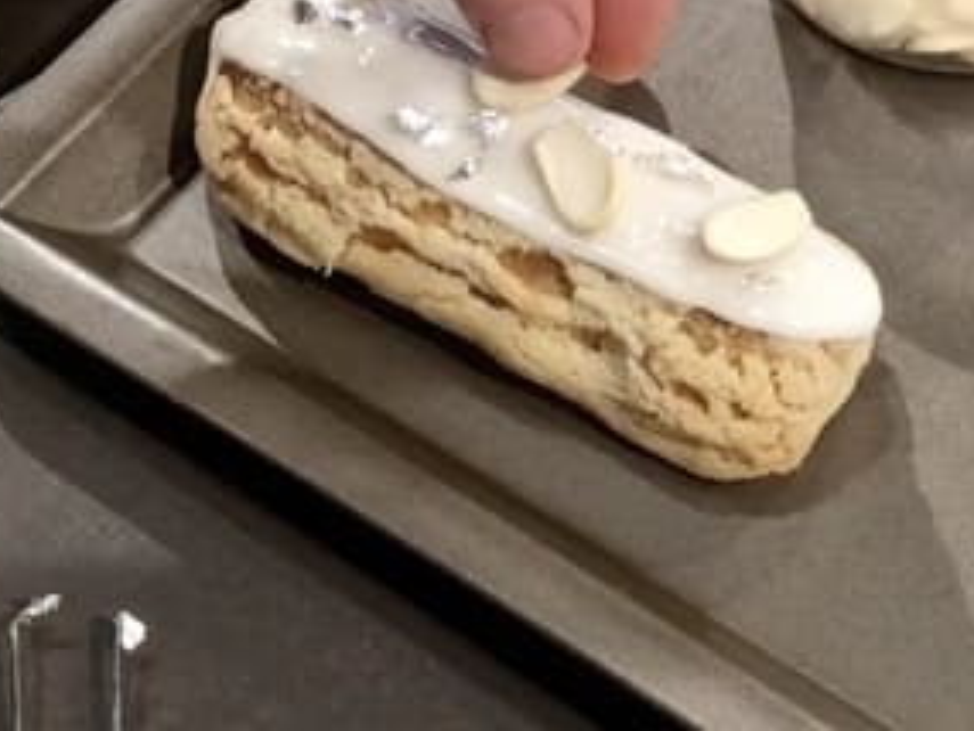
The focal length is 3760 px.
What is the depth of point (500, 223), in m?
0.660
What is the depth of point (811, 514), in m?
0.658
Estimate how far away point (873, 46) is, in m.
0.713
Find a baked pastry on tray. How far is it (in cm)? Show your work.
Pixel: (538, 230)
Endpoints: (217, 52), (845, 394)
Span in the image = √((845 - 217)² + (394 - 52)²) = 715 px
Real span ≈ 12.6 cm
Depth = focal length × real span / span in the image = 3760 × 12.6 / 715 = 66.3 cm
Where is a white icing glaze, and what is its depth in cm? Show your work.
Pixel: (500, 172)
Endpoints: (234, 15), (869, 329)
Span in the image = √((869 - 234)² + (329 - 15)²) = 708 px
Real span ≈ 12.5 cm
Depth = focal length × real span / span in the image = 3760 × 12.5 / 708 = 66.4 cm
